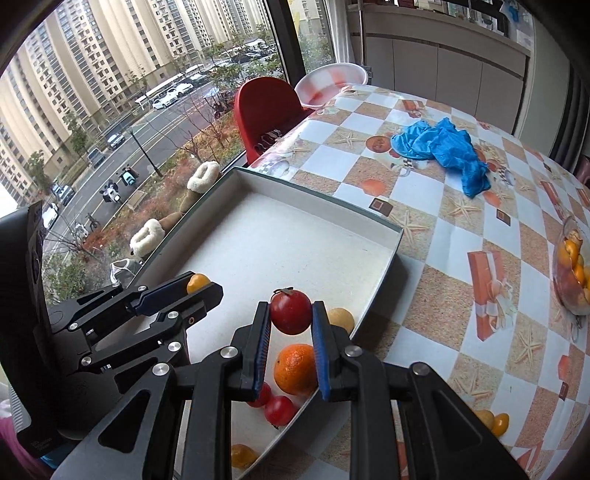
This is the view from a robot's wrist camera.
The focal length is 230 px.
Q1. The point at (242, 170) vs the point at (441, 306): is the first one farther from the camera?
A1. Yep

Q2. Could you check which is nearer to the camera, the point at (357, 349) or the point at (295, 197)? Tell me briefly.
A2. Looks like the point at (357, 349).

Q3. closest to cam between the point at (225, 272) and the point at (187, 278)? Tell me briefly.
A3. Looks like the point at (187, 278).

Q4. Depth of the point at (341, 391) from the viewer? No need to be exact. Tell me briefly.
A4. About 64 mm.

Q5. how far between the point at (357, 349) and the point at (341, 391)
No need to be exact. Tell me briefly.
A5. ~18 mm

